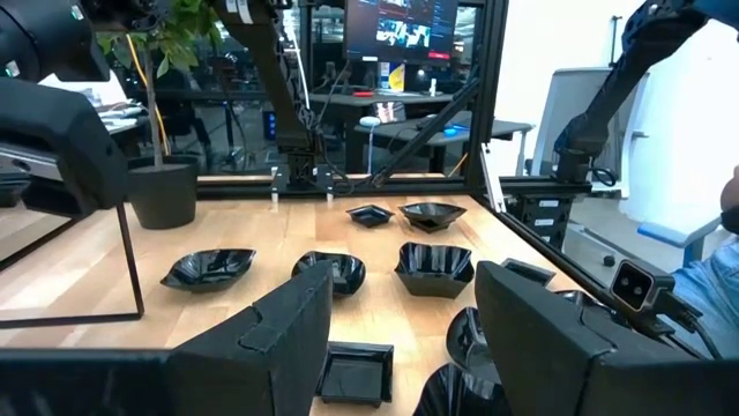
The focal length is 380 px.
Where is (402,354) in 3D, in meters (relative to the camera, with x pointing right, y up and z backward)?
(0.028, -0.133, -0.350)

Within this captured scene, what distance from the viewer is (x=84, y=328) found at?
368 mm

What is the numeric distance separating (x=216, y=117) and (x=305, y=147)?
9.026 feet

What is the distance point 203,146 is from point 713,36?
11.638ft

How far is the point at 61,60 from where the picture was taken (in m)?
0.214

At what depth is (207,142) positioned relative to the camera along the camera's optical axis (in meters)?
3.135

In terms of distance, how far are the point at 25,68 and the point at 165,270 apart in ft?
1.089

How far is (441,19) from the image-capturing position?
157.2cm

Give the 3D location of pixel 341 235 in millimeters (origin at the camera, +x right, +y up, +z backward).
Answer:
(-51, -37, -605)

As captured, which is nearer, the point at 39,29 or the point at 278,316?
the point at 278,316

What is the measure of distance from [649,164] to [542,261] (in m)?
2.564

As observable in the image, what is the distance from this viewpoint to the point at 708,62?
7.079ft

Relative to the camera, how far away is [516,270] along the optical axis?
47.0 centimetres

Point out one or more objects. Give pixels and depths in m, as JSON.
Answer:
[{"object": "square plate", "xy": [351, 372], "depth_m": 0.314}]

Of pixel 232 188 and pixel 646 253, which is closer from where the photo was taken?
pixel 232 188

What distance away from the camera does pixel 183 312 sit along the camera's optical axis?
39.7cm

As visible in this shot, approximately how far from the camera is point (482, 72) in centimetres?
72.3

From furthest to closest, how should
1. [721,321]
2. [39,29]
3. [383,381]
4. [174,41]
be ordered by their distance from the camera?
[174,41], [721,321], [383,381], [39,29]
